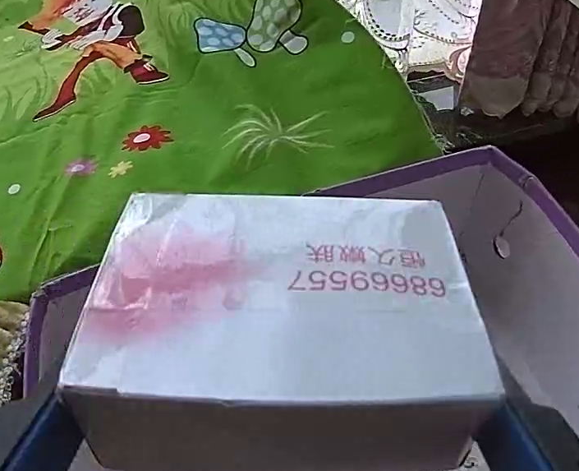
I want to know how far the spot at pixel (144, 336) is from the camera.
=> around 3.9in
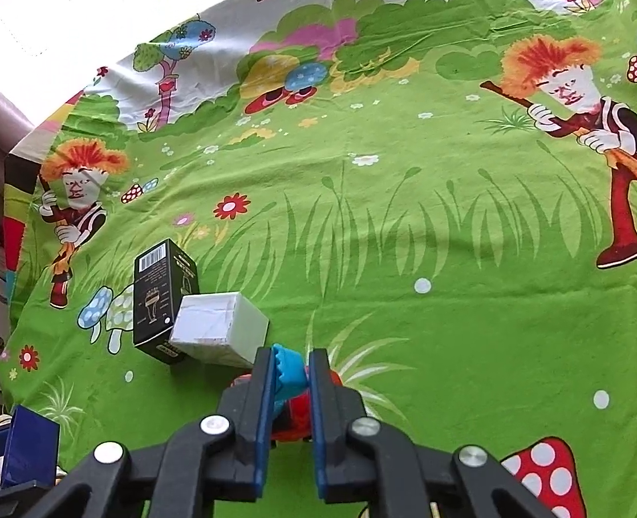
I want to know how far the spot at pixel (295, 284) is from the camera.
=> around 9.2in
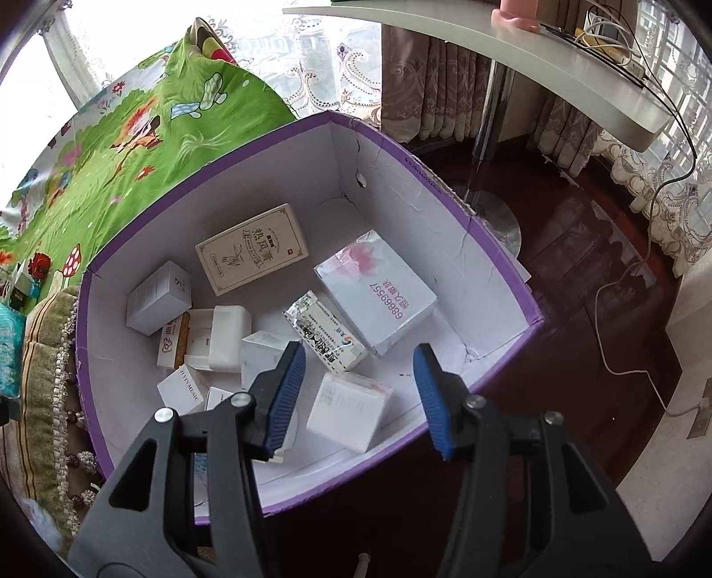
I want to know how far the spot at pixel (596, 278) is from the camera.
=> around 31.4in
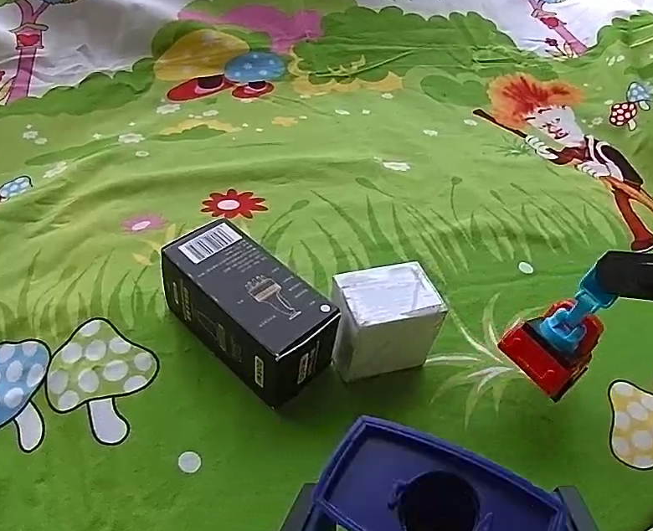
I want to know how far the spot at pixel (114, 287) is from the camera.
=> around 10.4in
